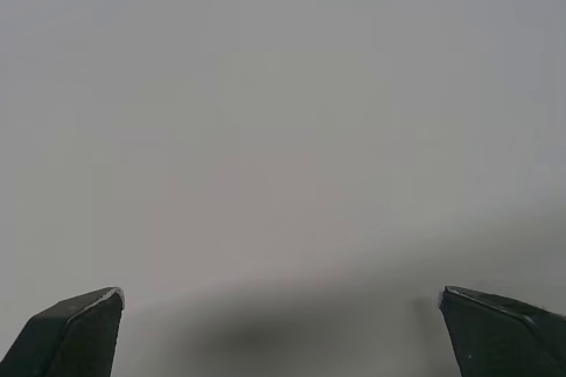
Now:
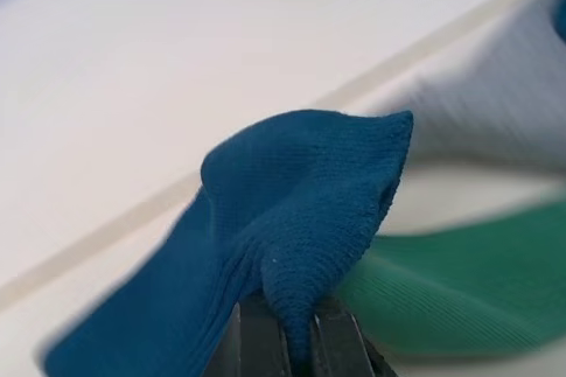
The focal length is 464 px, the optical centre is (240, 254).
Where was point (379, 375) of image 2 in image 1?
on the gripper
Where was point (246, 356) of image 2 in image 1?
on the gripper
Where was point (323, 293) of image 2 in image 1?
on the gripper
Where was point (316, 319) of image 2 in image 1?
on the gripper
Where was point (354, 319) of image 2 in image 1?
on the gripper
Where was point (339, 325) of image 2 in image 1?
on the gripper
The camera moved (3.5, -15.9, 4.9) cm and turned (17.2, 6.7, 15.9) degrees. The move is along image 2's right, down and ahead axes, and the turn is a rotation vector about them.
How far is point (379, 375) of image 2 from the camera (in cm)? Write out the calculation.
In image 1: it moves with the camera, so can't triangulate
Estimated depth ≈ 6.8 cm
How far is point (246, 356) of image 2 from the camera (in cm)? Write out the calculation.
In image 1: it moves with the camera, so can't triangulate
Estimated depth ≈ 6.8 cm
